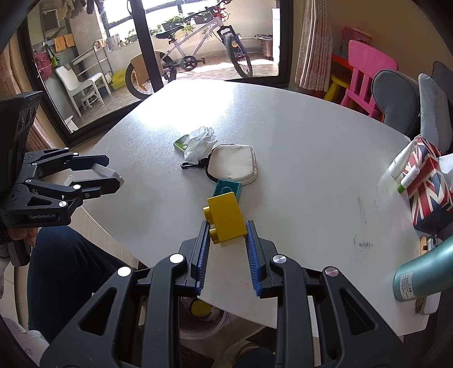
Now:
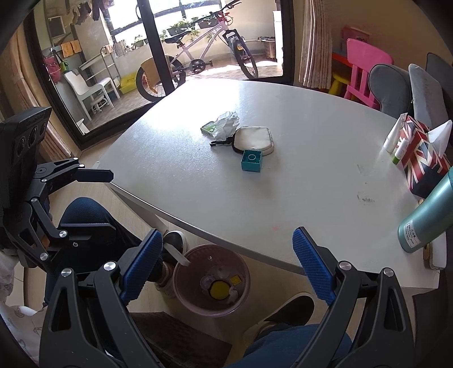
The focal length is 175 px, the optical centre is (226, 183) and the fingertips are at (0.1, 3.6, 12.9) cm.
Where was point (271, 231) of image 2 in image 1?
[242, 289]
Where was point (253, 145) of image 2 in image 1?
[230, 173]
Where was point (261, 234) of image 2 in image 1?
[229, 292]
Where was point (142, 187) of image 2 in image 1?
[107, 217]
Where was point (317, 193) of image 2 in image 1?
[305, 239]
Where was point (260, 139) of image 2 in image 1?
[240, 165]
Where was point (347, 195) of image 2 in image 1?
[341, 241]
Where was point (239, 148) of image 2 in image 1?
[213, 175]
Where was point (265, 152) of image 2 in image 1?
[245, 182]
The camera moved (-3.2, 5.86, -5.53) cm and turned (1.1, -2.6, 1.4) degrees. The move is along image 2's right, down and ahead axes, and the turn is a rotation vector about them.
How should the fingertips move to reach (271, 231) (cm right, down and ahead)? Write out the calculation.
Match in image 1: (242, 289)
Lens distortion: too large to triangulate
Depth ≈ 22.9 cm
Right of the camera ≈ 6.2 cm
Down from the camera ≈ 6.7 cm
Offset = (right, down, depth) - fingertips = (6.2, 6.7, 22.9) - (0.1, 3.6, 12.9) = (6.1, 3.1, 10.0) cm
Between the fingers? no
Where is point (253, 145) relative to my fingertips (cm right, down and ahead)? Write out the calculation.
Match in image 1: (230, 173)
Lens distortion: small
With the camera's turn undone = (230, 173) rotated by (-1.1, 2.6, -1.4) degrees = (238, 176)
Parallax in y = 176 - 145 = 31 px
Pixels from centre = 176 - 183 = -7 px
Depth = (focal length * move down - pixels from centre * move ahead) / parallax = (175 * 5.86 - (-7) * (-5.53)) / 31 = (1025.5 - 38.71) / 31 = 986.79 / 31 = 31.8 cm
Right of the camera ≈ 5.0 cm
Down from the camera ≈ -7.1 cm
Offset = (right, down, depth) - fingertips = (5.0, -7.1, 31.8) - (0.1, 3.6, 12.9) = (4.9, -10.7, 18.9) cm
Between the fingers? no
